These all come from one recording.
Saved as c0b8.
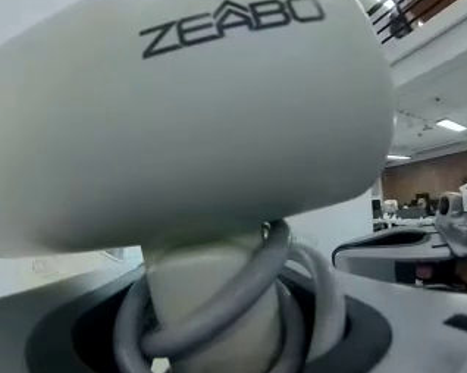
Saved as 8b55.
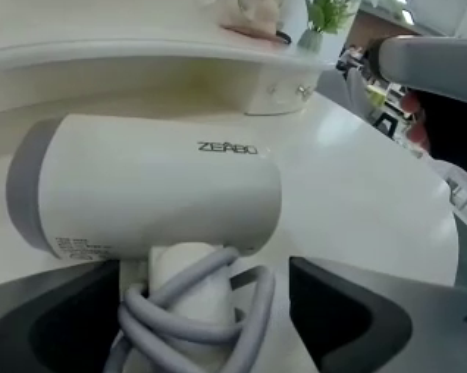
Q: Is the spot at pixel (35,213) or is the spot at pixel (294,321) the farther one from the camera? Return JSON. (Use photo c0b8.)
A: {"result": "spot at pixel (294,321)"}
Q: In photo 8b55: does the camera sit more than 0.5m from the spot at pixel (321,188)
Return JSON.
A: {"result": false}
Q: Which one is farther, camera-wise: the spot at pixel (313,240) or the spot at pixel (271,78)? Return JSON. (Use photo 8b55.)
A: {"result": "spot at pixel (271,78)"}
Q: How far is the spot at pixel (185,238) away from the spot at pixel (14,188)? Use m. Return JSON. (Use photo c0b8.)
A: {"result_m": 0.064}
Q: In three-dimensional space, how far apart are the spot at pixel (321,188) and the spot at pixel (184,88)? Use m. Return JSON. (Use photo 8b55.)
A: {"result_m": 0.227}
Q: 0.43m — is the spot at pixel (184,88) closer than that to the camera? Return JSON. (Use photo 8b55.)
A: {"result": true}
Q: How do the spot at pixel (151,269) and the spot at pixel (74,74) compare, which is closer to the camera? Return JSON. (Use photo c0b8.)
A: {"result": "spot at pixel (74,74)"}
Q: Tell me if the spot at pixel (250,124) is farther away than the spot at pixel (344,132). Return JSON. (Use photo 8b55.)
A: {"result": false}
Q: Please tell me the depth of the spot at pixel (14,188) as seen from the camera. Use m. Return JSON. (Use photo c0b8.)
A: {"result_m": 0.056}
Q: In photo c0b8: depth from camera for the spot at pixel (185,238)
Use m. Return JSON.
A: {"result_m": 0.079}
